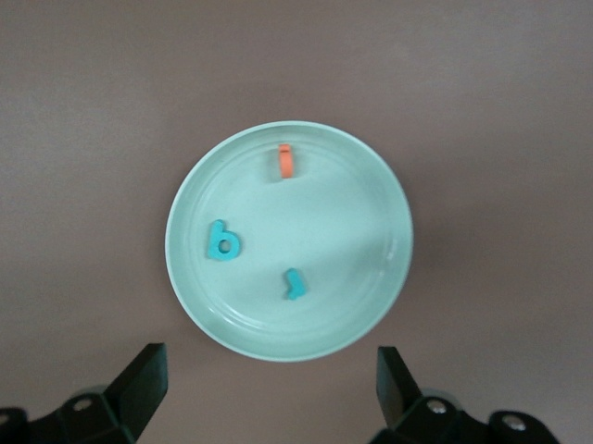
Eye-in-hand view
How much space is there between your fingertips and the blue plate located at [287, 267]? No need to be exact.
about 15 centimeters
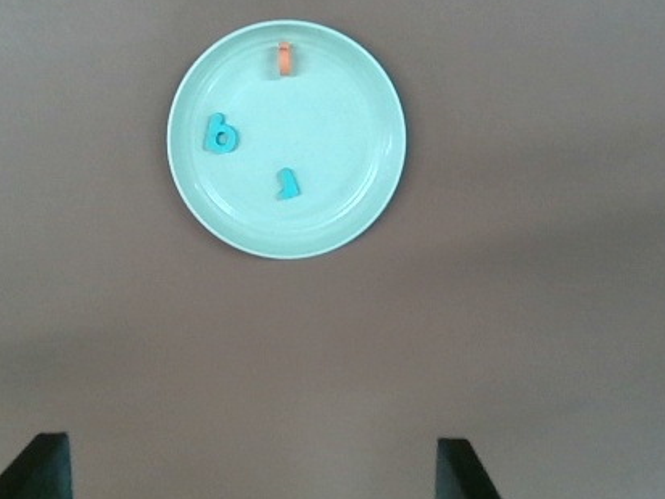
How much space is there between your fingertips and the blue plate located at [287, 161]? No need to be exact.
about 40 centimeters
